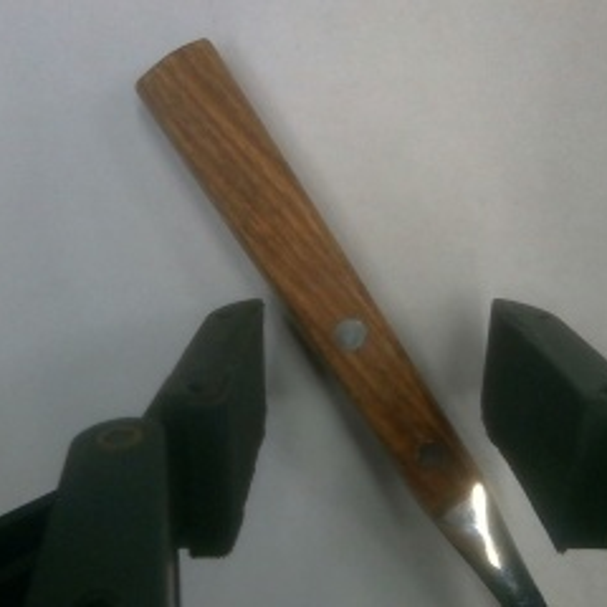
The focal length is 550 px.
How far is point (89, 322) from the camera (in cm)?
11.5
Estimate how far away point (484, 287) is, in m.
0.115
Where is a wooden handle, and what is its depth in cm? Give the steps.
Pixel: (190, 92)
Endpoints: (168, 59), (461, 498)
Apparent size = √((461 - 168)² + (498 - 59)²) = 528 px
Physical size ≈ 9.8 cm
Depth = focal length · physical size / apparent size = 550 · 9.8 / 528 = 10.2 cm
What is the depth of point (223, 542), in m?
0.069
